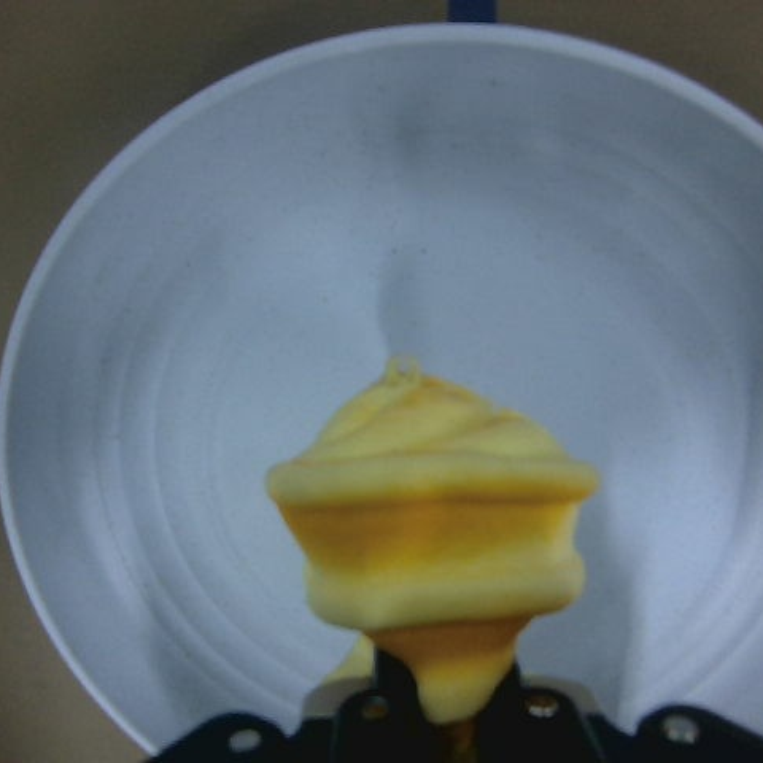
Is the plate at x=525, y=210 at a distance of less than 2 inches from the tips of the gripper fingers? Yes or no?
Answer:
No
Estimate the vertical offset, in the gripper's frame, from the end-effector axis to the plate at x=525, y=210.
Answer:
Up: 3.7 inches
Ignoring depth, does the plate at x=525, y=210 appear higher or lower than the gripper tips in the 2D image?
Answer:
Higher
